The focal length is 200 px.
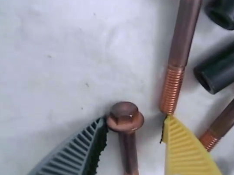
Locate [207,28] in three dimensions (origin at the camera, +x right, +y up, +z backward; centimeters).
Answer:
(5.3, 3.5, -11.5)

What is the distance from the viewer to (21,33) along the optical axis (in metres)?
0.11

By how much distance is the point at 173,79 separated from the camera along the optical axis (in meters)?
0.12

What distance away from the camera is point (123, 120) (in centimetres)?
11.4

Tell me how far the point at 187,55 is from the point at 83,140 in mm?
74

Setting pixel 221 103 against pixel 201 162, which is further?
pixel 221 103

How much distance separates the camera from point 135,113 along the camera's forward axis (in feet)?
0.39

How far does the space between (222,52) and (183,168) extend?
0.07m

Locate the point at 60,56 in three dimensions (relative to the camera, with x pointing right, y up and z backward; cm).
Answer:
(-3.2, 1.8, -11.2)

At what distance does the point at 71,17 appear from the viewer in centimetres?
10.5

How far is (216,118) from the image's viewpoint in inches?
5.26

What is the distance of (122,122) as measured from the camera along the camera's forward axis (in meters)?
0.11

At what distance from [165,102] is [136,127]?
25 mm

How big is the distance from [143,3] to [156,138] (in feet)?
0.29

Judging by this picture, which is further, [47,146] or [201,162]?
[47,146]

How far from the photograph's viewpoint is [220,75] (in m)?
0.11
